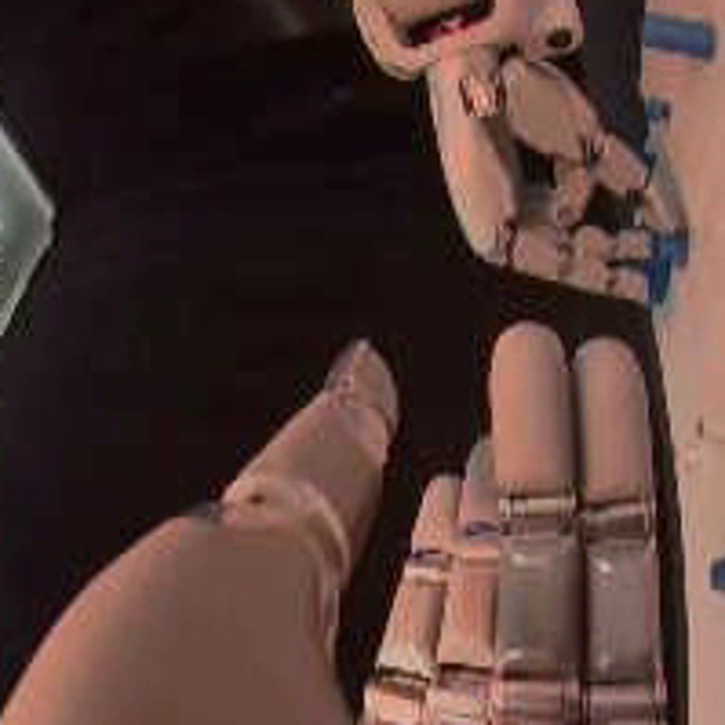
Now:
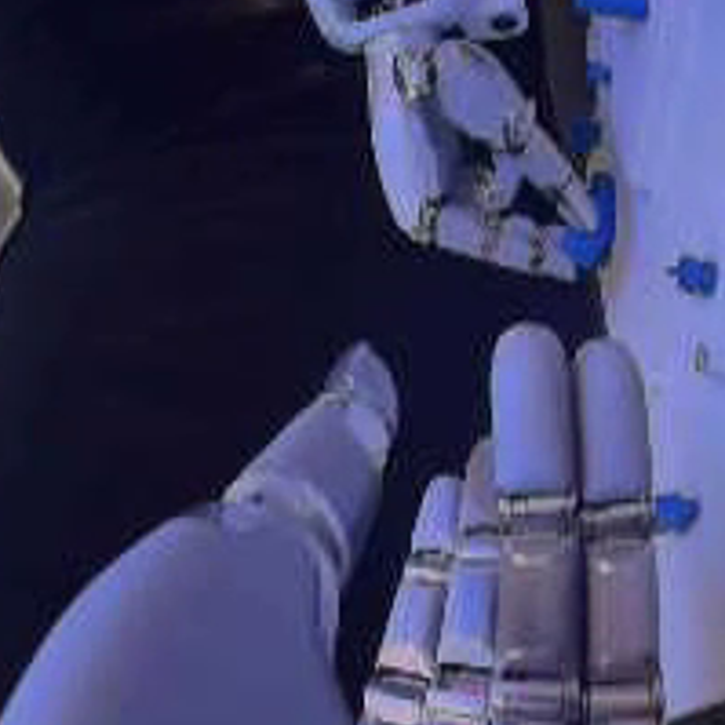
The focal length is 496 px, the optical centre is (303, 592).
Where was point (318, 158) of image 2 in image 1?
[353, 185]
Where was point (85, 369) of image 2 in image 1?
[119, 396]
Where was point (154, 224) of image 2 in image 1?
[188, 250]
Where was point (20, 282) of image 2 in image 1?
[52, 306]
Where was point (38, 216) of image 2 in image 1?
[70, 240]
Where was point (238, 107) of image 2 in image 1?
[271, 133]
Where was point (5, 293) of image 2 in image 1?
[37, 316]
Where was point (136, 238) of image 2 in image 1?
[170, 264]
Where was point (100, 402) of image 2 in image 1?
[134, 430]
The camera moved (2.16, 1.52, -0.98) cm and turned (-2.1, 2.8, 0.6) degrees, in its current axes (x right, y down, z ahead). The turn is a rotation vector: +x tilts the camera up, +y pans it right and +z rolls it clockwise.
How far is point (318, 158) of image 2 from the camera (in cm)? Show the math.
Same point in image 1: (353, 185)
Lens distortion: too large to triangulate
Depth by eye ≈ 90.1 cm
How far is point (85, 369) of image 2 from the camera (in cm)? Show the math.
Same point in image 1: (119, 396)
Lens distortion: too large to triangulate
Depth by eye ≈ 92.8 cm
